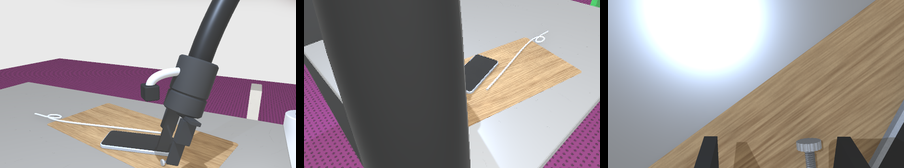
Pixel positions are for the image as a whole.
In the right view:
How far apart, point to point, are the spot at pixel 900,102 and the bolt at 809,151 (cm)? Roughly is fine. Roughly 5cm in a straight line.
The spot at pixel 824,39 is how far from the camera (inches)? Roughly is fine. 5in from the camera.
